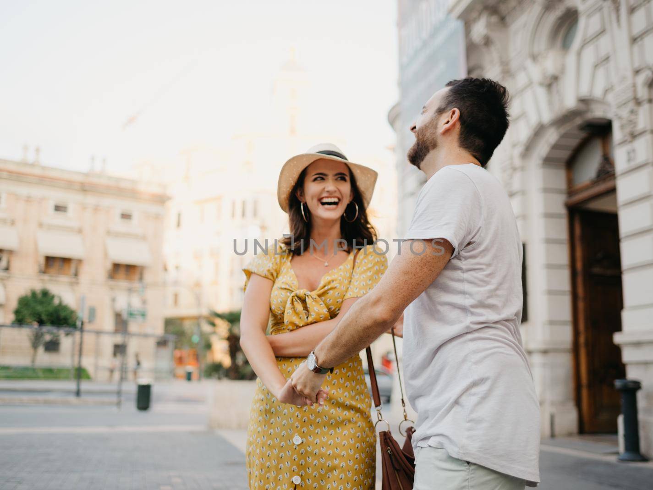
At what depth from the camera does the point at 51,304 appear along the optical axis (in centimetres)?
3353

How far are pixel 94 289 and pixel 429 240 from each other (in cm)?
4371

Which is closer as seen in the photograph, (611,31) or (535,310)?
(611,31)

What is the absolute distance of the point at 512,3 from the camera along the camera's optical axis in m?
11.5

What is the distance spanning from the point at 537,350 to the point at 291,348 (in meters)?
9.00

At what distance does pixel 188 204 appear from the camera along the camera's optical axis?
71.3 meters

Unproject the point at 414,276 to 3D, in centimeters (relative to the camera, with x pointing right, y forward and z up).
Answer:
(24, 173, -9)

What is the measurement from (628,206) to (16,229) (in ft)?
87.6

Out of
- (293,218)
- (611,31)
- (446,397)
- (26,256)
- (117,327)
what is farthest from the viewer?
(117,327)

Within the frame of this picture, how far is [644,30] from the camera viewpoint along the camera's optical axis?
835cm

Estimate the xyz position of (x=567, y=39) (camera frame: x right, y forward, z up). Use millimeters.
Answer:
(3999, 10551, 3399)

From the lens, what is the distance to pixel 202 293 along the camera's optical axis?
221 feet

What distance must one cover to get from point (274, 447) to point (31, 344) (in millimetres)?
19756

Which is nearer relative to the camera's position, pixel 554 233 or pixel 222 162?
pixel 554 233

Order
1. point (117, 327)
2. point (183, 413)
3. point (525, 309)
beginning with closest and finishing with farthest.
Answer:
point (525, 309) → point (183, 413) → point (117, 327)

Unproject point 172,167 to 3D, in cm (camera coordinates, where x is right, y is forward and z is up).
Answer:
(-1840, 7720, 934)

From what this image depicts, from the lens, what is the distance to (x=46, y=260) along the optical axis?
32775 mm

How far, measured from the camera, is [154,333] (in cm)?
4904

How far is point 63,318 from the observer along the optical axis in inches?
1349

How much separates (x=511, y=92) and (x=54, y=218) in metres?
30.7

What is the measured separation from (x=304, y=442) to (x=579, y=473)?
18.9 ft

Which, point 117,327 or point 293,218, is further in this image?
point 117,327

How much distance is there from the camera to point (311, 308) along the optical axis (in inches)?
94.9
